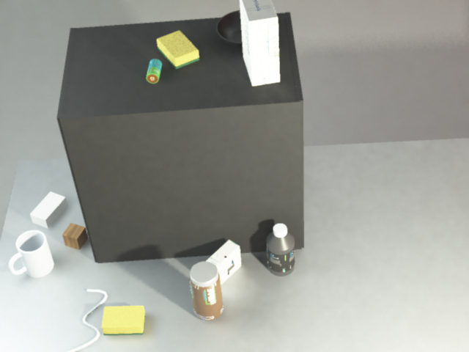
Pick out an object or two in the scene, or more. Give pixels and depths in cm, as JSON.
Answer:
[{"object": "battery", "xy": [154, 71], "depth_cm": 184.4}, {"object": "jar", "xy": [206, 290], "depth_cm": 189.9}]

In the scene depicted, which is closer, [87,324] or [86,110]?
[86,110]

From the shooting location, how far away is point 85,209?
1.984 m

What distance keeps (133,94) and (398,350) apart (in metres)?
0.782

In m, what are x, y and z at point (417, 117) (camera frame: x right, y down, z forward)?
(0.683, -0.217, 3.308)

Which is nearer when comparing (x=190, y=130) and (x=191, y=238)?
(x=190, y=130)

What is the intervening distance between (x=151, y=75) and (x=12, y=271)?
0.591m

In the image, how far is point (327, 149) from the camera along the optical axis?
7.709 feet

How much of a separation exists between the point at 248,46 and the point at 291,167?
29.0 cm

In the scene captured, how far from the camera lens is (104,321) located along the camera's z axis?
77.07 inches

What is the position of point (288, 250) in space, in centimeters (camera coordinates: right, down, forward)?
(12.2, 16.8, 199.9)

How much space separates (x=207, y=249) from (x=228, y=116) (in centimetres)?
41.8

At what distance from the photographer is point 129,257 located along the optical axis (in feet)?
6.912

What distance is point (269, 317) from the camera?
1.979 m

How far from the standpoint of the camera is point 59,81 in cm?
358.9

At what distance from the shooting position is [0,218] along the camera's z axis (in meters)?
3.070

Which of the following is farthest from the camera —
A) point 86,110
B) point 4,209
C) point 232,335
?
point 4,209

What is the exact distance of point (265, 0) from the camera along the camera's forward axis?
1.766m
